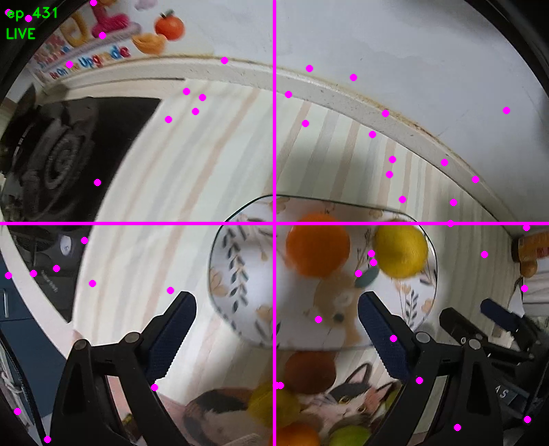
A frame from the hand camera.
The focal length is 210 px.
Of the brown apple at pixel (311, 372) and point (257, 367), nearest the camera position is the brown apple at pixel (311, 372).
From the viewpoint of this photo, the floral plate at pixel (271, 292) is 218 millimeters away.
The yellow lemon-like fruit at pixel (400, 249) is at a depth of 180 millimeters.
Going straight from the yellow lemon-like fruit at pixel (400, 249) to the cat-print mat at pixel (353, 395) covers 204 millimeters.
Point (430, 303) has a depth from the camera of 206 millimeters.
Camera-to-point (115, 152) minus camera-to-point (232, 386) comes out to 37 millimeters.
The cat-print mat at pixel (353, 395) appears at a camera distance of 206 millimeters.
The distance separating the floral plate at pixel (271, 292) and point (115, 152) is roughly 310 millimeters.
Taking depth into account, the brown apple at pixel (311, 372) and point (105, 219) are 319 millimeters apart.
